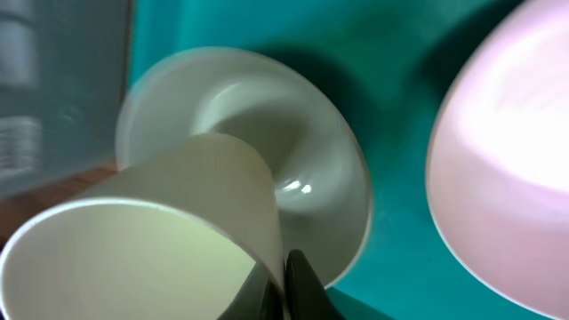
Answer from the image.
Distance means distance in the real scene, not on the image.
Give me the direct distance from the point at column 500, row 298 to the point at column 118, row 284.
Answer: 189mm
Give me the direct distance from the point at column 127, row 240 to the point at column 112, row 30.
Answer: 117mm
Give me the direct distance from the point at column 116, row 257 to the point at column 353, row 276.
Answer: 135mm
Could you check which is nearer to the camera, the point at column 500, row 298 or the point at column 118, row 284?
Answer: the point at column 118, row 284
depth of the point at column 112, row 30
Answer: 157mm
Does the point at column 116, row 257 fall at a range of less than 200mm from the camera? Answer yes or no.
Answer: yes
